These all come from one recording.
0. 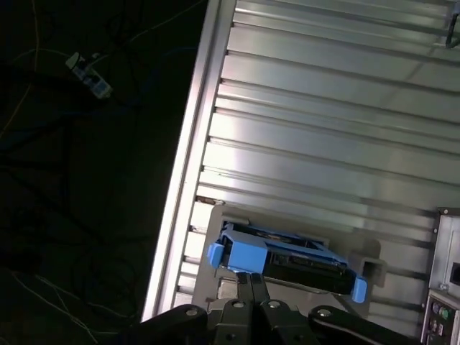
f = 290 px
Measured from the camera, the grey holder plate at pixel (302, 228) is 0.363 m away.
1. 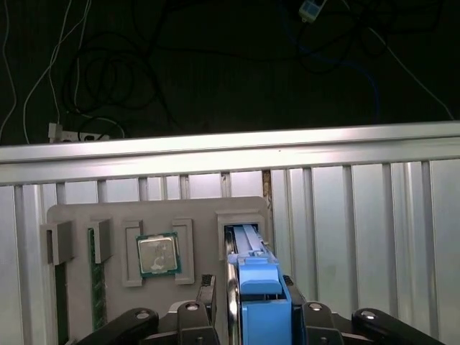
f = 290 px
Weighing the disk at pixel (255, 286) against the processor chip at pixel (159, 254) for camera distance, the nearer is the disk.
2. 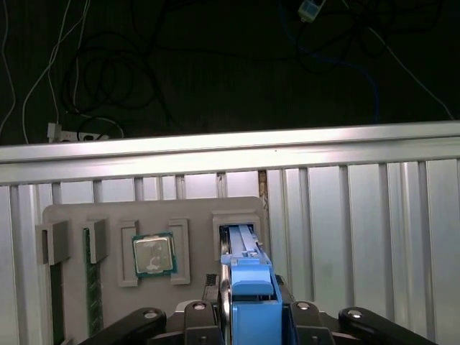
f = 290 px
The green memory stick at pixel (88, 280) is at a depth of 0.243 m.
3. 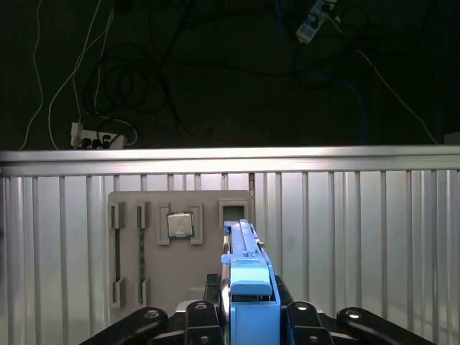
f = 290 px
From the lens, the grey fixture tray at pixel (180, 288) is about 0.413 m away.
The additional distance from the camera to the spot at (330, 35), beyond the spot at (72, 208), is 0.840 m.
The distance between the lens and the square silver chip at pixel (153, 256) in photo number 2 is 0.253 m.
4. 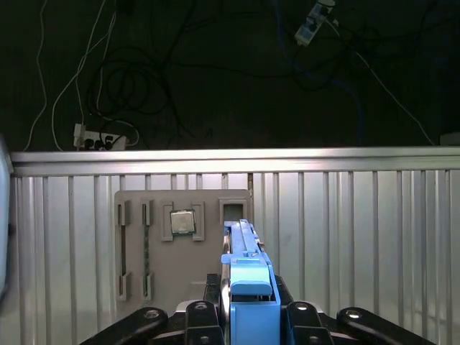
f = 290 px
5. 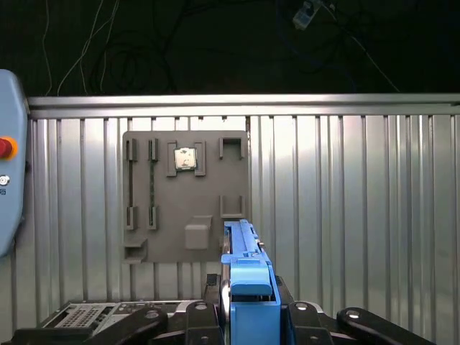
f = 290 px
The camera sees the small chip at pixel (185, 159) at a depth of 0.459 m.
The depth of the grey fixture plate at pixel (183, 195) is 0.472 m.
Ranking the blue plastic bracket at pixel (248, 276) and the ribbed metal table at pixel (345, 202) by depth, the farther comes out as the ribbed metal table.
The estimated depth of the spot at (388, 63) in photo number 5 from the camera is 1.336 m.
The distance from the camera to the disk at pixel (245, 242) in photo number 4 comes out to 0.171 m.
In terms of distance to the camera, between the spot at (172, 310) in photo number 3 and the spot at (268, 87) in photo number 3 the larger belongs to the spot at (268, 87) in photo number 3.
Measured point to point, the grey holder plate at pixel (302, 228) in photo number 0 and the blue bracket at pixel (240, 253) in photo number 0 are 0.175 m apart.
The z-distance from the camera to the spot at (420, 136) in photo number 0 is 0.366 m.
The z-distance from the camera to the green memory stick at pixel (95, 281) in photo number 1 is 0.247 m.
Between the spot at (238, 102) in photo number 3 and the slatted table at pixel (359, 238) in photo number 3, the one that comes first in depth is the slatted table at pixel (359, 238) in photo number 3.
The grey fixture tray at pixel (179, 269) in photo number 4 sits 0.436 m from the camera.
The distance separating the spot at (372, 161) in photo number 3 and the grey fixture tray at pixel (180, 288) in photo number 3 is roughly 0.342 m.
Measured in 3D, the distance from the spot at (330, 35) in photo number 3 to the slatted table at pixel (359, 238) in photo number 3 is 1.127 m.
